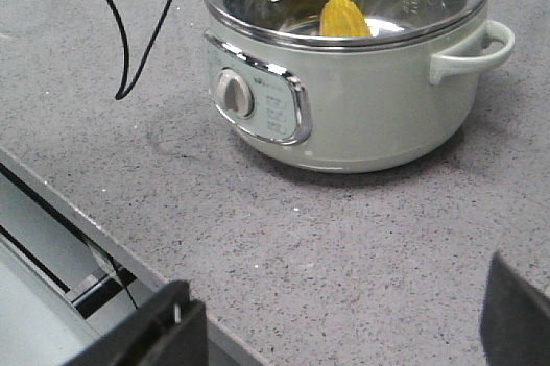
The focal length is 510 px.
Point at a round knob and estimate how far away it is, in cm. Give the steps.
Position in the image: (233, 93)
Edge pixels: (217, 86), (251, 98)
Apparent span = √((251 - 217)² + (98 - 86)²) = 36 px
True span ≈ 2.8 cm
Distance = focal length · true span / apparent span = 510 · 2.8 / 36 = 39.7 cm
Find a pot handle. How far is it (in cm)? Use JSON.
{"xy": [444, 65], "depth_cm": 36.6}
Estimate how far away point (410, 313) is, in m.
0.35
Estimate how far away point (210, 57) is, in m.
0.42
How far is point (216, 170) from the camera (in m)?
0.46
